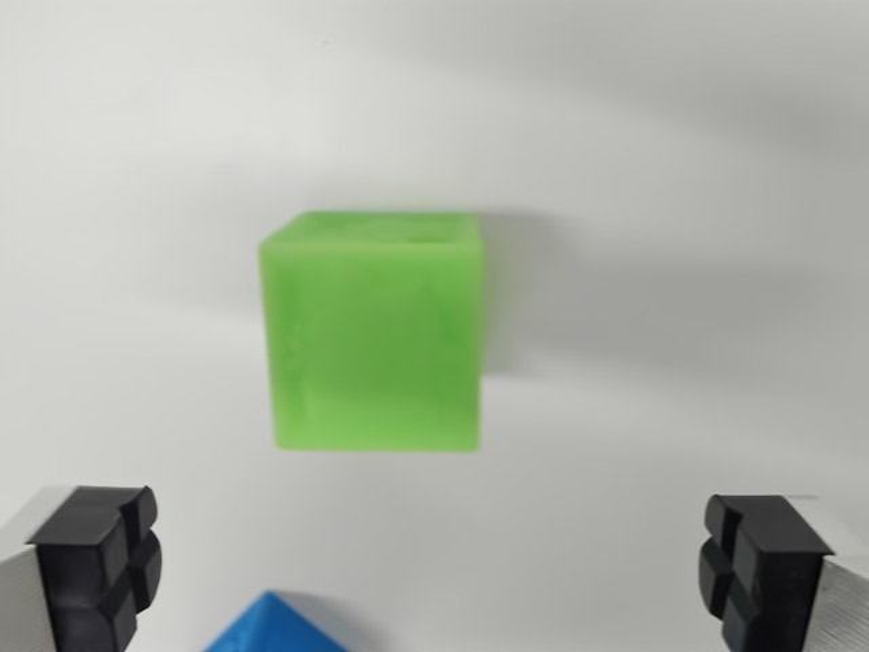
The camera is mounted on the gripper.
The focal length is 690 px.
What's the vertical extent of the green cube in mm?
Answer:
Approximately 53 mm
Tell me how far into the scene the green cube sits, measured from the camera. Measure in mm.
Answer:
Approximately 168 mm
